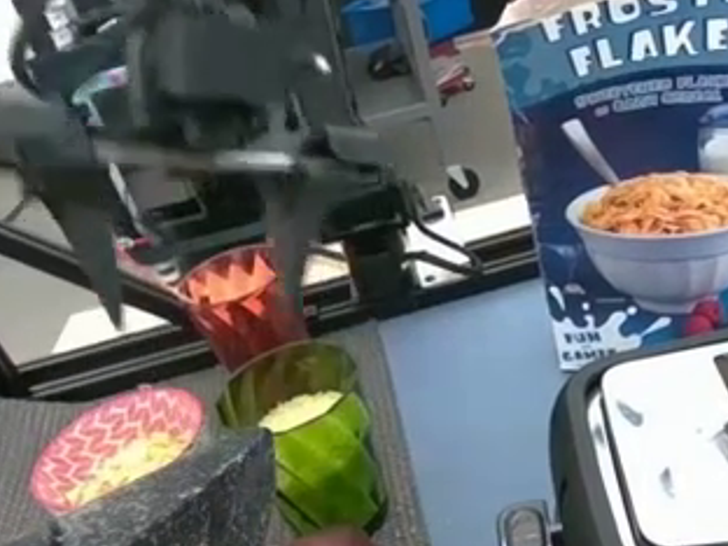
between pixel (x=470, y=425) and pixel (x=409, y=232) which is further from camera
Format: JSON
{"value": "pixel (x=409, y=232)"}
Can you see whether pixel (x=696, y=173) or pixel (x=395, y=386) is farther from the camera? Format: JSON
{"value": "pixel (x=395, y=386)"}
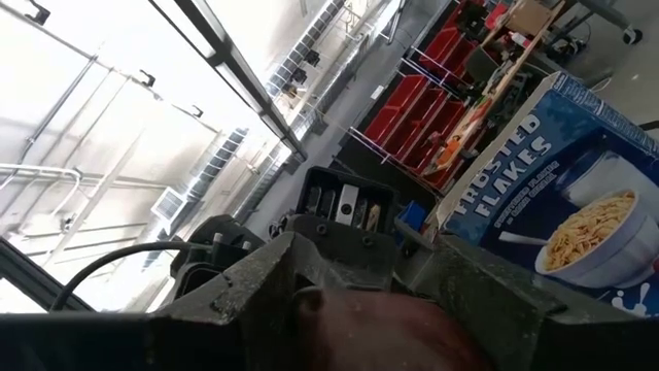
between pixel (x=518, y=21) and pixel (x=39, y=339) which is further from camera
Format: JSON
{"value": "pixel (x=518, y=21)"}
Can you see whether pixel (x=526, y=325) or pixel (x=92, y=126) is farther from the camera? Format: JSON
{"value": "pixel (x=92, y=126)"}
